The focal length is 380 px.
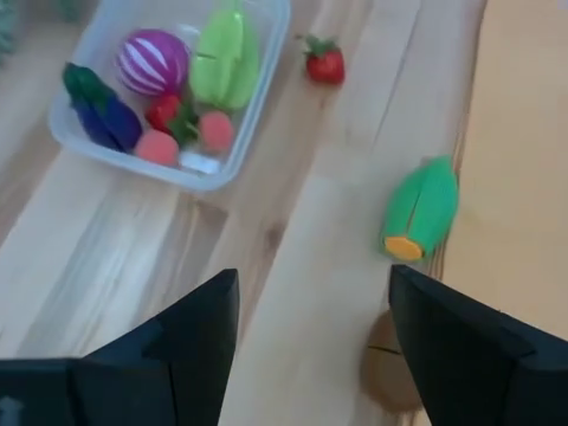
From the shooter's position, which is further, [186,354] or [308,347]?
[308,347]

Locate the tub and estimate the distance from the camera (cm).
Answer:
(238, 154), 24.6 cm

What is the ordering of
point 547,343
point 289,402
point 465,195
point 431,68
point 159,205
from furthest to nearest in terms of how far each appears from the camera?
point 431,68
point 465,195
point 159,205
point 289,402
point 547,343

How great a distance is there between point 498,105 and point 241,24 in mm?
241

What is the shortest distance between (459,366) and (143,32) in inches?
10.74

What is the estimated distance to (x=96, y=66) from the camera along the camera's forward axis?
24.9cm

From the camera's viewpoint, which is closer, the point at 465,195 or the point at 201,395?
the point at 201,395

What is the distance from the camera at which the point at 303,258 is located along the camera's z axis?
288mm

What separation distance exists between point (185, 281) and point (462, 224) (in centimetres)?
21.9

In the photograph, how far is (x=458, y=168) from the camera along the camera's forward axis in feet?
1.066

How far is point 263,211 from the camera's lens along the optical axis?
293 millimetres

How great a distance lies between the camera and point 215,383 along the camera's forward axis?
8.1 centimetres

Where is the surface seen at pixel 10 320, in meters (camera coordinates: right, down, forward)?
(-0.176, 0.069, 0.239)

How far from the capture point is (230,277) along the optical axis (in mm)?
98

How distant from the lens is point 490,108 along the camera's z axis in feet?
1.144

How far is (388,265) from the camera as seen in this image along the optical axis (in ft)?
0.985

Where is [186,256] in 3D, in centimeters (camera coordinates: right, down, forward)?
(-7.0, 3.1, 27.2)

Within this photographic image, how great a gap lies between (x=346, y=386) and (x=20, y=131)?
0.976 feet
